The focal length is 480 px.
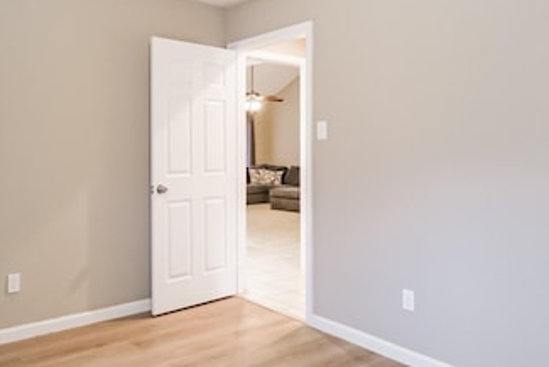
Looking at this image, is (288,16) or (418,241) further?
(288,16)

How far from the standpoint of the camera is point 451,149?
2.71m

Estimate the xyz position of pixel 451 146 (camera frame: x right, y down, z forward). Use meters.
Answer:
(0.93, -0.21, 2.71)

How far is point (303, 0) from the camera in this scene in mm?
3384

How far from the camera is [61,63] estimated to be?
303cm

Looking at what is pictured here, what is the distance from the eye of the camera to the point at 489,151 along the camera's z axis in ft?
8.44

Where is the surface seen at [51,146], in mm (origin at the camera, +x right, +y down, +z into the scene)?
(-1507, -251, 3021)

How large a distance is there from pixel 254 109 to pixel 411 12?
6817mm

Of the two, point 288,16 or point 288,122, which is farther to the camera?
point 288,122

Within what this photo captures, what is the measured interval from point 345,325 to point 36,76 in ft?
8.54

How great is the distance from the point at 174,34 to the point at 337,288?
89.1 inches

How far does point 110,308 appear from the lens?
3385 mm

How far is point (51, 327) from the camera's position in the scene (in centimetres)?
309

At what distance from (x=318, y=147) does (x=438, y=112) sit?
87 cm

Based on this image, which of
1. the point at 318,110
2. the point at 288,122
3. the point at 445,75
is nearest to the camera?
the point at 445,75

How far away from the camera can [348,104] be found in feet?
10.4

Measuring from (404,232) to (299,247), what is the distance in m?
3.06

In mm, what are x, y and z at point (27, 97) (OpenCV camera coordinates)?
(-1614, -563, 2886)

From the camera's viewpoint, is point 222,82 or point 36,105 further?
point 222,82

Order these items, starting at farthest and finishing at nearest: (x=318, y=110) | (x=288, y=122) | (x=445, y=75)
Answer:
(x=288, y=122) → (x=318, y=110) → (x=445, y=75)

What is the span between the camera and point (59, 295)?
313 cm

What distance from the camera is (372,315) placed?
3123 mm

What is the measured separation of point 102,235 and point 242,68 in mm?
1797
